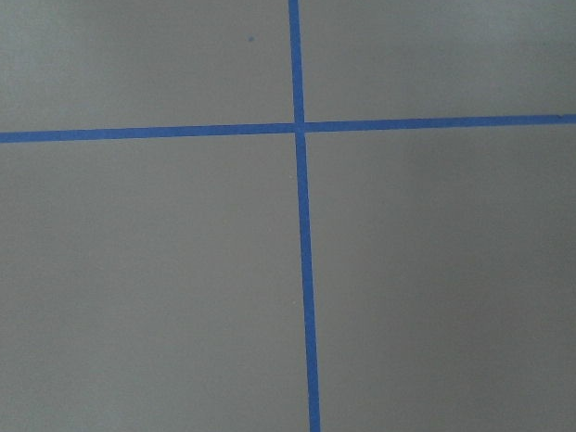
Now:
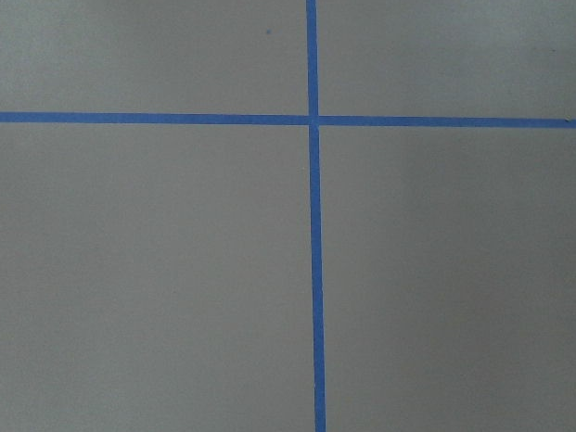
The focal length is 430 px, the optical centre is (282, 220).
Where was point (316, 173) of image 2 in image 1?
[305, 181]
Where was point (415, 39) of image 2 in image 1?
[400, 39]
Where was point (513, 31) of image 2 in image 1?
[502, 26]
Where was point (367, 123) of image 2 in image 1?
[355, 128]
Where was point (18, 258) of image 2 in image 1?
[9, 279]
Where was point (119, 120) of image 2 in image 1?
[103, 136]
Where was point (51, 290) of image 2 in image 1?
[43, 310]
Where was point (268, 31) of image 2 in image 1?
[250, 39]
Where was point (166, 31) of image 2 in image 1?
[147, 43]
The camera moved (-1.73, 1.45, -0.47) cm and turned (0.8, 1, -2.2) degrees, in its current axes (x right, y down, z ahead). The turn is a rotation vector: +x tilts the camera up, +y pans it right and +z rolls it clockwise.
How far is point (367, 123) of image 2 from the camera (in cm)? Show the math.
Match in image 1: (355, 128)
Lens distortion: small
Corrected for the turn = (355, 128) rotated by (-0.8, -1, 2.2) degrees = (350, 137)
Parallax in x = 350 − 367 = -17 px
Pixels from centre = 350 − 282 = 68 px
Depth = (focal length × move right − pixels from centre × move ahead) / parallax = (430 × (-1.73) − 68 × (-0.47)) / (-17) = (-743.9 − (-31.96)) / (-17) = -711.94 / (-17) = 41.9 cm
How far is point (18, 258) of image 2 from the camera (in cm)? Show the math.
Match in image 1: (9, 279)
Lens distortion: small
Corrected for the turn = (9, 279) rotated by (-0.8, -1, 2.2) degrees = (-4, 275)
Parallax in x = -4 − 18 = -22 px
Pixels from centre = -4 − 282 = -286 px
Depth = (focal length × move right − pixels from centre × move ahead) / parallax = (430 × (-1.73) − (-286) × (-0.47)) / (-22) = (-743.9 − 134.42) / (-22) = -878.32 / (-22) = 39.9 cm
